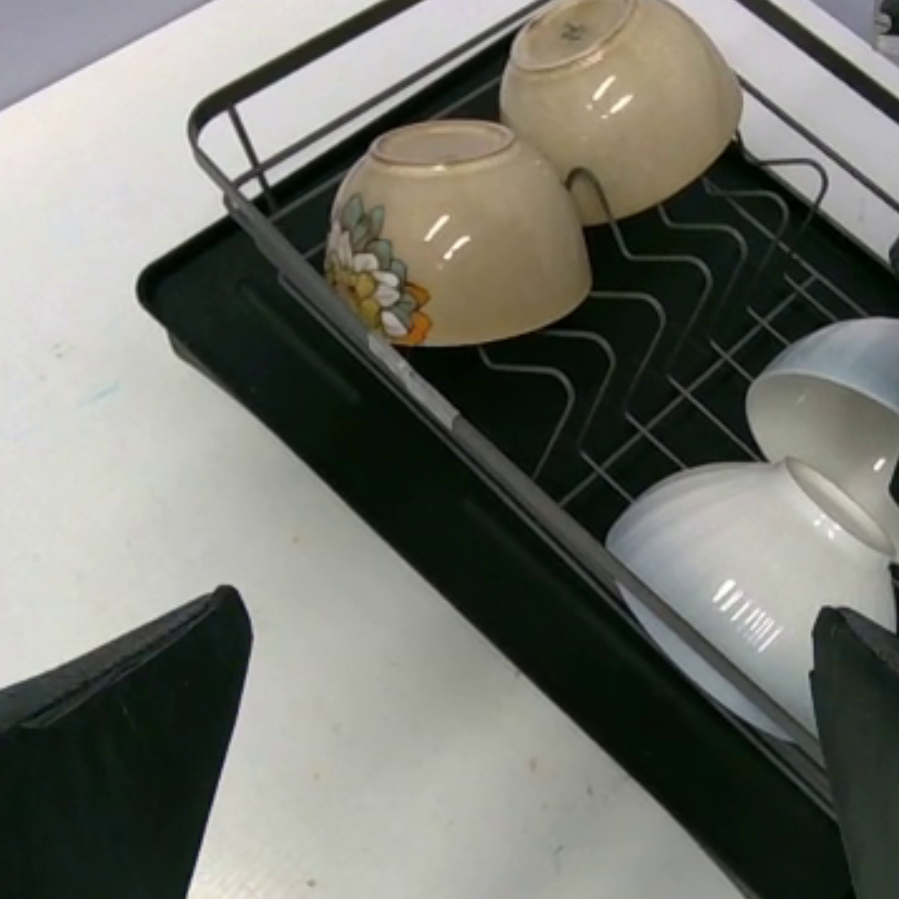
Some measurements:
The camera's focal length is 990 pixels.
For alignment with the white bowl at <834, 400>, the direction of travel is right.
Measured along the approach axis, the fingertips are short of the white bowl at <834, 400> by 18 cm.
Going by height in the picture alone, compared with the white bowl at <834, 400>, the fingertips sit lower.
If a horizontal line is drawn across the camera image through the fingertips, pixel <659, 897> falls below it.
